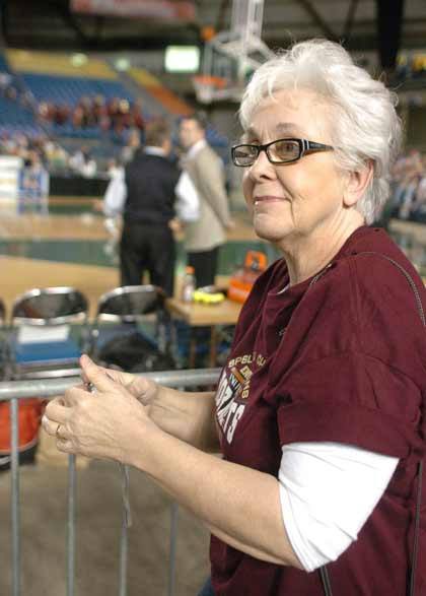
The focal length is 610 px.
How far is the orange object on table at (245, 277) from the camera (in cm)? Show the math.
Edge pixels: (262, 251), (231, 300)
Physical size ≈ 37.2 cm
Size in pixels = √((262 − 231)² + (300 − 251)²) = 58 px
Distance from the camera = focal length × physical size ÷ size in pixels = 610 × 37.2 ÷ 58 = 391.2 cm
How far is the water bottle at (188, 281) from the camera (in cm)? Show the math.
Edge pixels: (190, 266), (186, 301)
Physical size ≈ 22.5 cm
Size in pixels = √((190 − 186)² + (301 − 266)²) = 35 px
Distance from the camera = focal length × physical size ÷ size in pixels = 610 × 22.5 ÷ 35 = 392.1 cm
